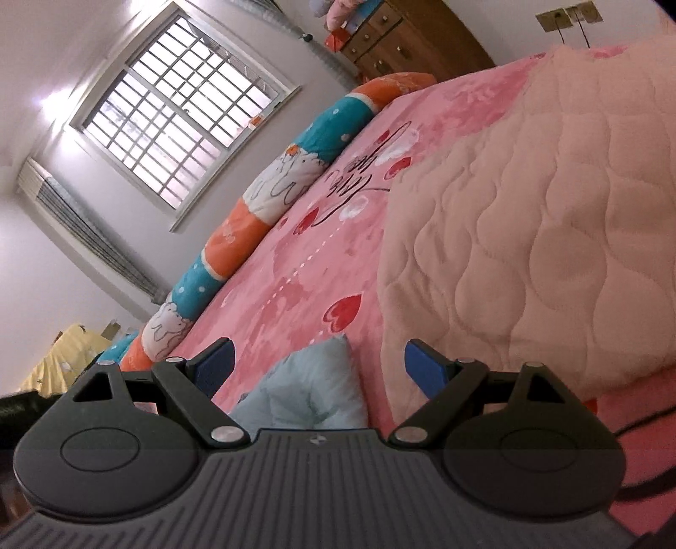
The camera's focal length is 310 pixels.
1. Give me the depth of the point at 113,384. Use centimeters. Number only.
6.7
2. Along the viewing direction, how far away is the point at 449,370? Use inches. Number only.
4.0
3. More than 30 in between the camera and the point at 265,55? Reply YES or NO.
YES.
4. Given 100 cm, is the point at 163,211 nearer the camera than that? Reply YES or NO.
NO.
